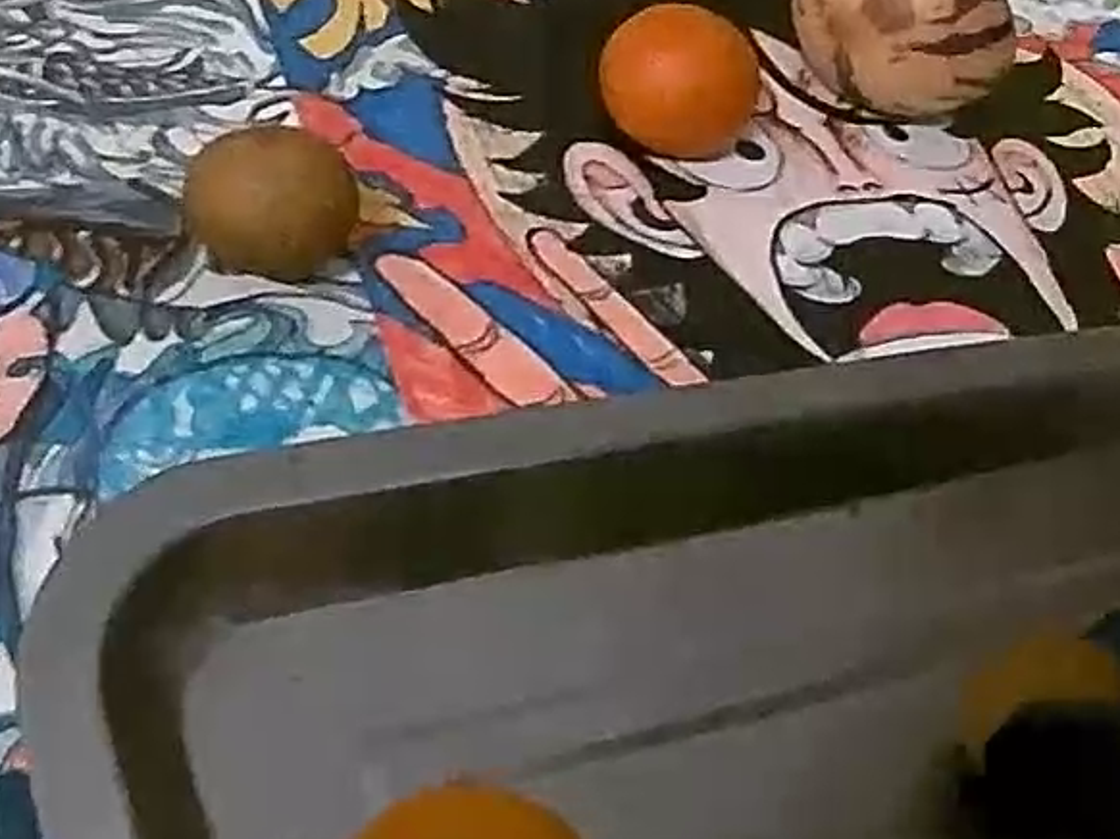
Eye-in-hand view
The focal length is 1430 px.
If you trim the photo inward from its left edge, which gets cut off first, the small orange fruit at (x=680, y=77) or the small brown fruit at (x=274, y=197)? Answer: the small brown fruit
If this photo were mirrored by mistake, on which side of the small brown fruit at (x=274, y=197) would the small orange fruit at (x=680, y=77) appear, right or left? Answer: left
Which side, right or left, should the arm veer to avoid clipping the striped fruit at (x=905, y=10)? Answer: left
